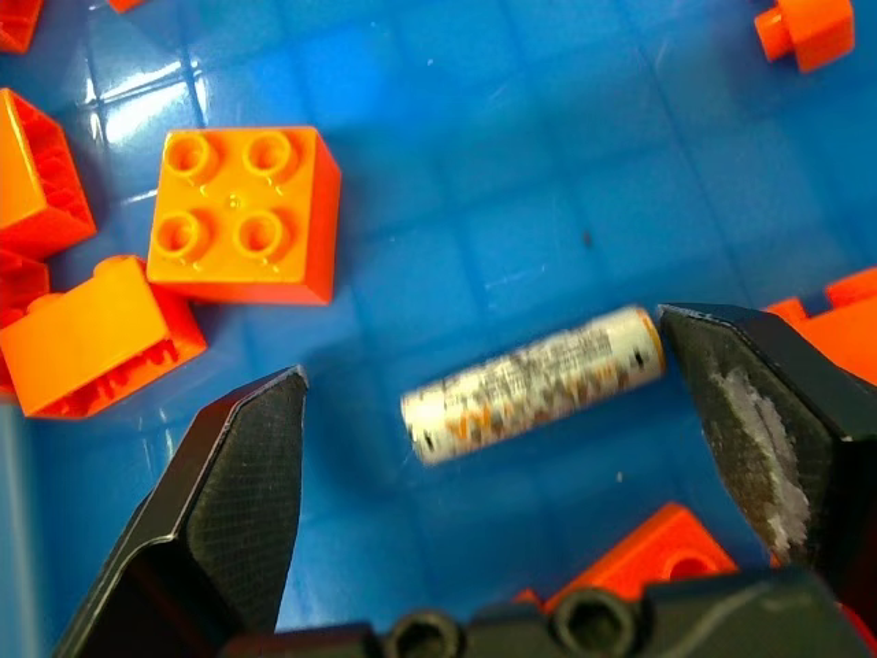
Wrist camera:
I want to know how far the battery is from the camera. (in inches)

roughly 4 inches

real length of the battery, in inches?

roughly 2 inches

